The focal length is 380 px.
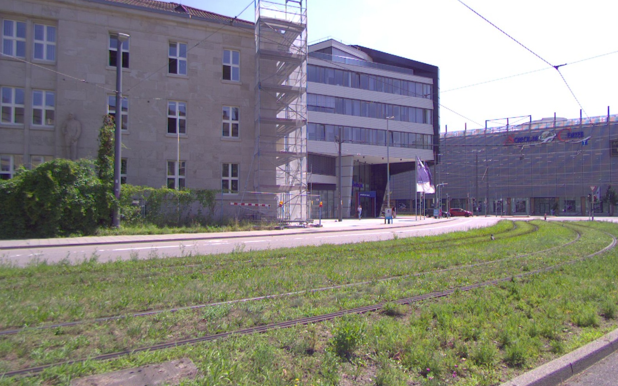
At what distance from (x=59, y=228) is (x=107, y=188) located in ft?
8.14

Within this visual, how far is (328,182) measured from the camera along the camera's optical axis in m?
53.1

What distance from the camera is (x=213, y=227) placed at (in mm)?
19521

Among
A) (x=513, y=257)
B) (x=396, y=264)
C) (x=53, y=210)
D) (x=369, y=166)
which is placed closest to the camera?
(x=396, y=264)

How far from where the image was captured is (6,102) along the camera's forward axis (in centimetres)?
2024

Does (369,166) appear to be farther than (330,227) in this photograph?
Yes

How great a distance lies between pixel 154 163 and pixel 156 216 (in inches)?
197

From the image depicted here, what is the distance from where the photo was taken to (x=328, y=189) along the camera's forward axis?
176ft

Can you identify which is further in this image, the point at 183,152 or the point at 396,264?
the point at 183,152

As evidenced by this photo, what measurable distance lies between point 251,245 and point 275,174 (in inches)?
399

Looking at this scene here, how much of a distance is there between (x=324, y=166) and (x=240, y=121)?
92.6ft

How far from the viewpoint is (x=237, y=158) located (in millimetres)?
24220

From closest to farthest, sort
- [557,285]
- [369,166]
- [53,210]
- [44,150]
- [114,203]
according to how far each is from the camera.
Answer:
[557,285] → [53,210] → [114,203] → [44,150] → [369,166]

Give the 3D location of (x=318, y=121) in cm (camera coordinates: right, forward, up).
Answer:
(122, 5032, 898)

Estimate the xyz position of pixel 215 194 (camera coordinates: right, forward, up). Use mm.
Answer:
(-5790, 23573, -80)

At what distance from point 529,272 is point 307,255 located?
5.06 m

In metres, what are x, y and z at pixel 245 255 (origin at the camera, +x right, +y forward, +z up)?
(-1.73, 10.43, -1.65)

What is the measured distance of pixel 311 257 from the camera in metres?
10.1

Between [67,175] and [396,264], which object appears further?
[67,175]

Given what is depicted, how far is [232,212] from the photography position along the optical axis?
2397 centimetres

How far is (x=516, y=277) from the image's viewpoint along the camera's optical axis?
7.30 meters

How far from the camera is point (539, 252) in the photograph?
11.6 m

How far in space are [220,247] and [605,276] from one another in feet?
34.2
